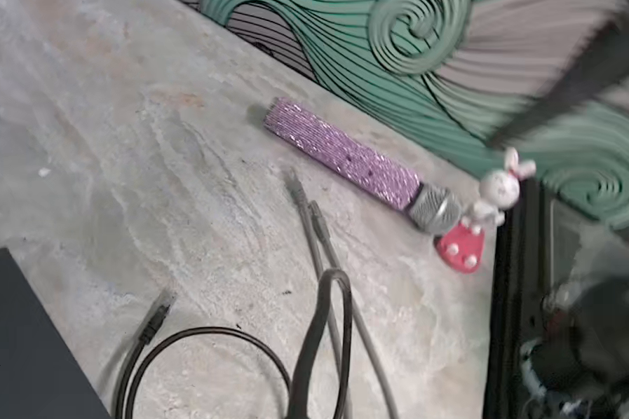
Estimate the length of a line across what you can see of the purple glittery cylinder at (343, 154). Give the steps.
True size ≈ 18.2 cm
Edges: (270, 111), (414, 196)
Size in the image = sqrt((414 - 270)^2 + (196 - 111)^2) = 167 px
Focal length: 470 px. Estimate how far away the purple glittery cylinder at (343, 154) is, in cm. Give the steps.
Depth = focal length * true size / size in the image = 470 * 18.2 / 167 = 51.2 cm
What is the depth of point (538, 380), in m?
0.467
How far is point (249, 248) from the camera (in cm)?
45.3
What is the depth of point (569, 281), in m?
0.585
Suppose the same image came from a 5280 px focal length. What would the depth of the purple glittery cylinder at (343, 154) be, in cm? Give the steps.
Depth = focal length * true size / size in the image = 5280 * 18.2 / 167 = 575.4 cm
